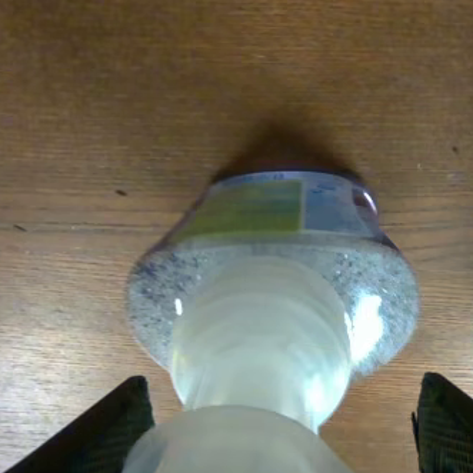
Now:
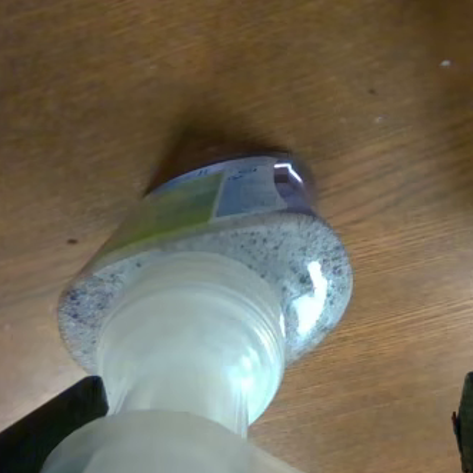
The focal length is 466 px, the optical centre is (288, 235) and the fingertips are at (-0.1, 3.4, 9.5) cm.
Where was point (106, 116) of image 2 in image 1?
[200, 86]
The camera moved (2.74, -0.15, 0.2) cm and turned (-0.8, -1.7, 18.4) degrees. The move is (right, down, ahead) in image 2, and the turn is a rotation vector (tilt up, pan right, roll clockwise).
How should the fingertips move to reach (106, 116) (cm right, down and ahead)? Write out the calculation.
Match in image 1: (200, 86)
Lens distortion: small
Corrected for the turn = (200, 86) rotated by (0.8, 1.7, -18.4) degrees = (170, 113)
Disparity in x = 170 - 106 = 64 px
Pixels from centre = 170 - 288 = -118 px
Depth = (focal length · move right - pixels from centre · move ahead) / disparity = (466 · 2.74 - (-118) · 0.2) / 64 = (1276.84 - (-23.6)) / 64 = 1300.44 / 64 = 20.3 cm
Right of the camera = (x - centre x) · depth / focal length = (106 - 288) · 20.3 / 466 = -7.9 cm
Down from the camera = (y - centre y) · depth / focal length = (116 - 235) · 20.3 / 466 = -5.2 cm
From the fingertips = (right, down, depth) - fingertips = (-7.9, -5.2, 20.3) - (-0.1, 3.4, 9.5) = (-7.8, -8.6, 10.8) cm
If I closed now, would that point be between the fingertips? no
